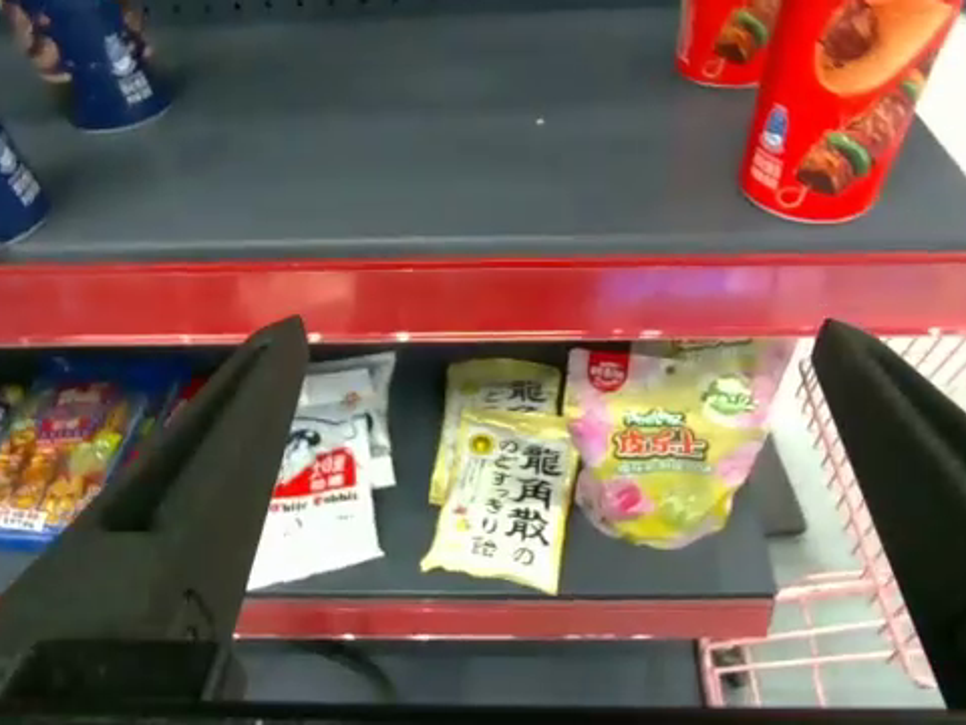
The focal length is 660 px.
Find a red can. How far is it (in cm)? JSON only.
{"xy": [840, 101], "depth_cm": 26.7}
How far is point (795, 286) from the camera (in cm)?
31.3
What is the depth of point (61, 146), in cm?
38.6
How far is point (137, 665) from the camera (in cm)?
6.1
